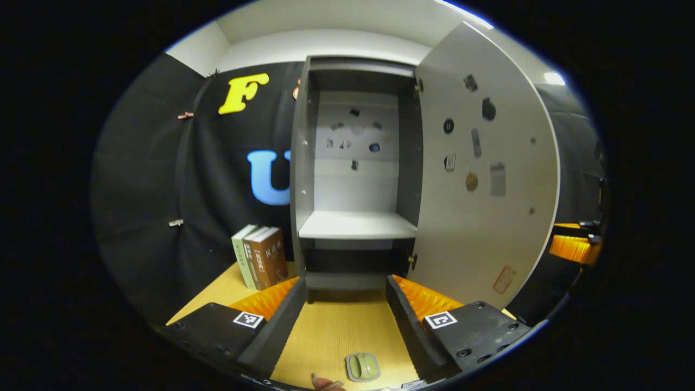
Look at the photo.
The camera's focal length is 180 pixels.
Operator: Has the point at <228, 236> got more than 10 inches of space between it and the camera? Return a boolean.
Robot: True
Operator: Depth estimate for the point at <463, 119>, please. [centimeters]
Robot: That's 23.8 centimeters.
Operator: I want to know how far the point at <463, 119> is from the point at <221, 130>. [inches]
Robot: About 40.4 inches, straight-line.
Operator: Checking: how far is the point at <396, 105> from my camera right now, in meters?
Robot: Around 0.670 meters.
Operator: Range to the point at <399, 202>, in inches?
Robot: Approximately 27.7 inches.
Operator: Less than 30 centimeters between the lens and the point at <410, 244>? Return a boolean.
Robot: False
